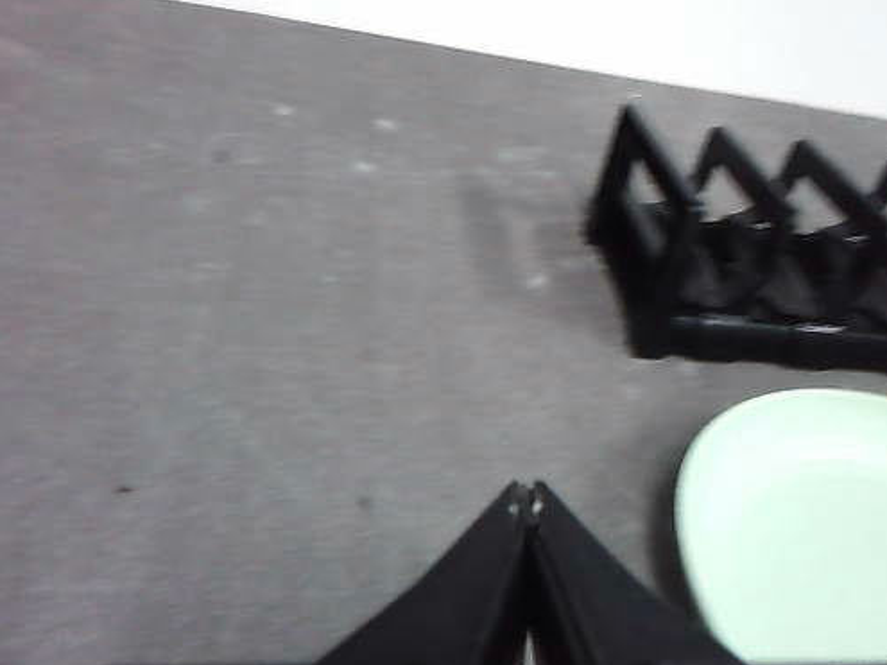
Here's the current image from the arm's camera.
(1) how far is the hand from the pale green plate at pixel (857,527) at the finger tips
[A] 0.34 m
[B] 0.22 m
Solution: [B] 0.22 m
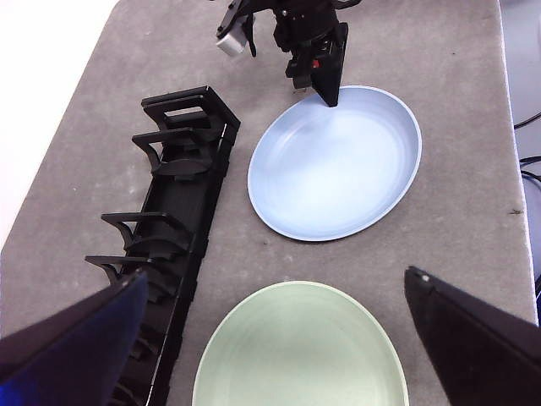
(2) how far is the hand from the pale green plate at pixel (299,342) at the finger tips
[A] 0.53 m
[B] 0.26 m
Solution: [B] 0.26 m
